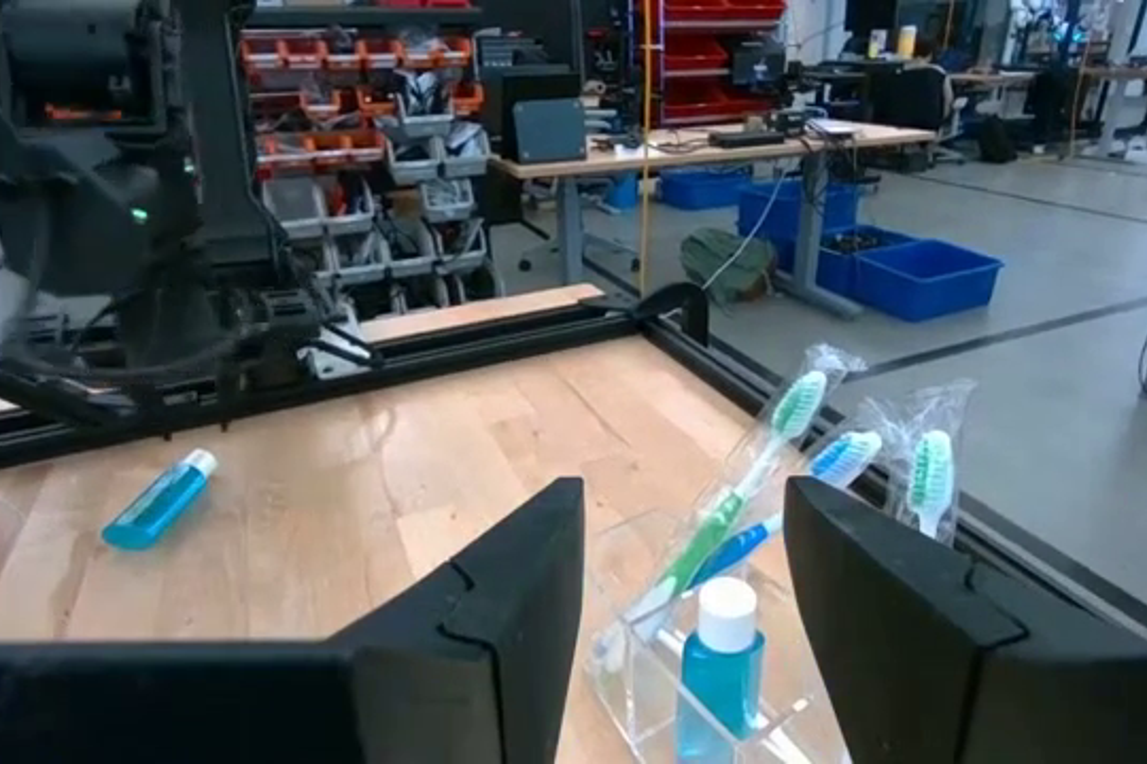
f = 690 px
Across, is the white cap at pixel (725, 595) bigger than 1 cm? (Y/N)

Y

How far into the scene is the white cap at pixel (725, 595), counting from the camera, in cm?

27.2 cm

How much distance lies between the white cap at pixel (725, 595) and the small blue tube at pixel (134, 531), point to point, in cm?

39.7 cm

